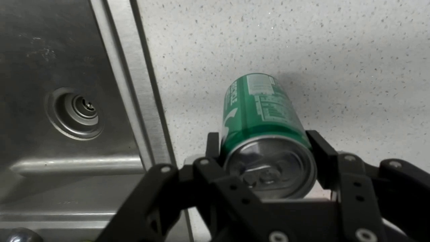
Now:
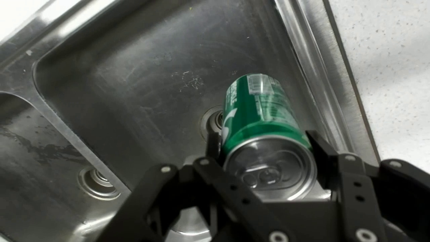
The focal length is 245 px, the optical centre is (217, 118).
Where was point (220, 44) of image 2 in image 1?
[78, 24]
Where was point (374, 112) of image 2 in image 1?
[179, 145]
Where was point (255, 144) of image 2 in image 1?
moved
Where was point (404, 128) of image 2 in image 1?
hidden
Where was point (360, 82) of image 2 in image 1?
[168, 112]
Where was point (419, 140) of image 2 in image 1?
hidden
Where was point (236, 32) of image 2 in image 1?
hidden
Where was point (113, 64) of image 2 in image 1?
out of view
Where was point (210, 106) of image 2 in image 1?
[61, 84]
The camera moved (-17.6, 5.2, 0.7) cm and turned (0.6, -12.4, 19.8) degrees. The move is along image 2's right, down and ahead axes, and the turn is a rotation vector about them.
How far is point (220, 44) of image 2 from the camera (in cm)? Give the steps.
Match in image 1: (78, 24)
Lens distortion: small
Corrected for the turn = (78, 24) rotated by (-0.6, 12.4, -19.8) degrees = (121, 75)
Parallax in x = 121 − 220 = -99 px
Pixels from centre = 121 − 217 = -96 px
Depth = (focal length × move right − pixels from centre × move ahead) / parallax = (245 × (-17.6) − (-96) × 0.7) / (-99) = (-4312 − (-67.2)) / (-99) = -4244.8 / (-99) = 42.9 cm
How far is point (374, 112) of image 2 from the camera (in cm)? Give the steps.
Match in image 1: (179, 145)
Lens distortion: small
Corrected for the turn = (179, 145) rotated by (-0.6, 12.4, -19.8) degrees = (243, 150)
Parallax in x = 243 − 374 = -131 px
Pixels from centre = 243 − 217 = 26 px
Depth = (focal length × move right − pixels from centre × move ahead) / parallax = (245 × (-17.6) − 26 × 0.7) / (-131) = (-4312 − 18.2) / (-131) = -4330.2 / (-131) = 33.1 cm
